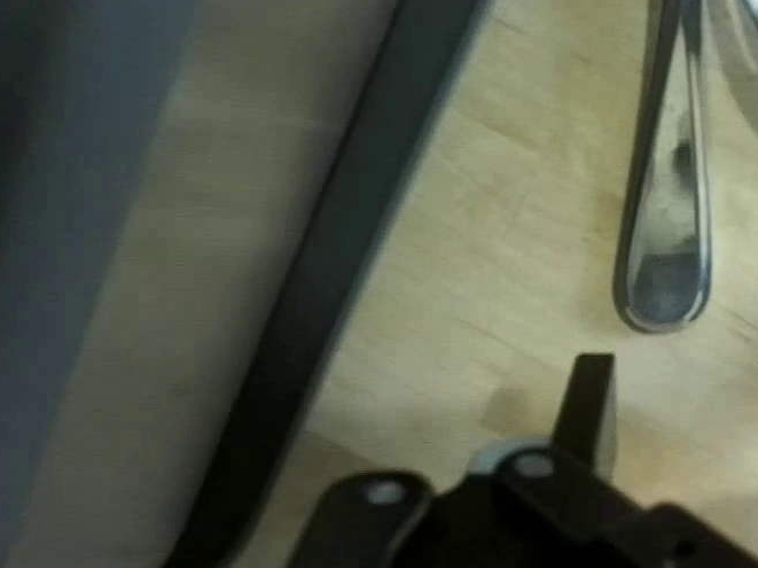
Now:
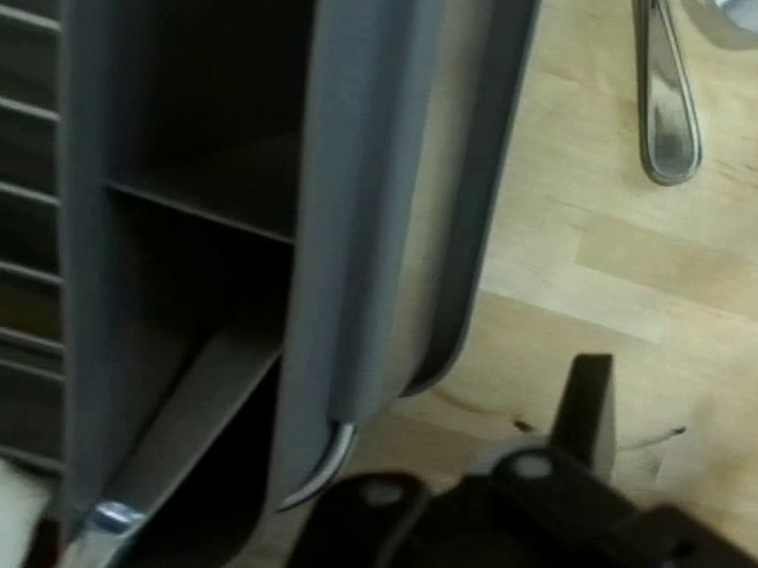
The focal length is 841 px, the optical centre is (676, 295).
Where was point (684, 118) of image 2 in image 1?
[691, 237]
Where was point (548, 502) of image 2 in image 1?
on the gripper
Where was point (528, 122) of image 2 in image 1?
[449, 197]
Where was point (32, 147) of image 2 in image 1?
out of view
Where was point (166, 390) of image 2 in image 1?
out of view
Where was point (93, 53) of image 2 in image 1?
out of view
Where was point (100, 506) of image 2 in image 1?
out of view
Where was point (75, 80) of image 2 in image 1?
out of view
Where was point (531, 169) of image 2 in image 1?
[440, 269]
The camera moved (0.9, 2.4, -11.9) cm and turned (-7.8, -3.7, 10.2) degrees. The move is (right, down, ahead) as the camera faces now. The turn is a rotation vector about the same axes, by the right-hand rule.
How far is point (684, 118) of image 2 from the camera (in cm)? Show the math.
Match in image 1: (691, 237)
Lens distortion: small
Corrected for the turn = (691, 237) rotated by (7.8, 3.7, -10.2) degrees = (725, 114)
Disparity in x = 725 − 684 = 41 px
Pixels from centre = 725 − 676 = 49 px
Depth = (focal length × move right − pixels from centre × move ahead) ÷ disparity = (841 × 0.9 − 49 × (-11.9)) ÷ 41 = (756.9 − (-583.1)) ÷ 41 = 1340 ÷ 41 = 32.7 cm
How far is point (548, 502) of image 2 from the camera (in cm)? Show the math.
Match in image 1: it moves with the camera, so can't triangulate
Estimated depth ≈ 10.7 cm
